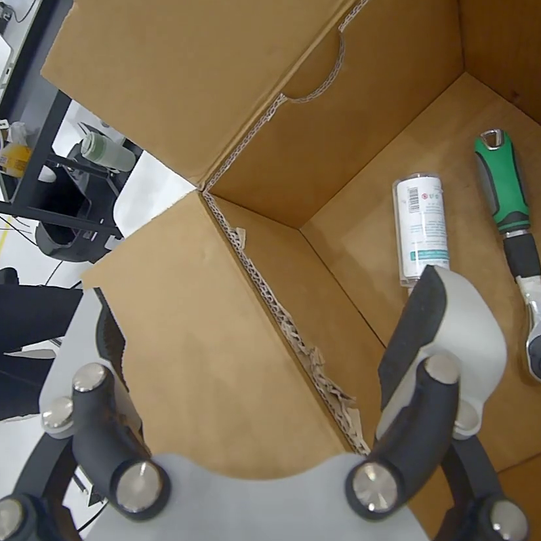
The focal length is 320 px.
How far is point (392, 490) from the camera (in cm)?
6.1
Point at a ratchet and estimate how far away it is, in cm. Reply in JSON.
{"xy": [517, 251], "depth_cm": 24.5}
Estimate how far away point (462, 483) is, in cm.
7.4
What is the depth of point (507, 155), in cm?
24.9
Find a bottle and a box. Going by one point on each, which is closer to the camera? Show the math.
Bottle: at (419, 224), depth ≈ 26.5 cm
Box: at (517, 41), depth ≈ 20.5 cm
Depths: 20.5 < 26.5
Closer: box
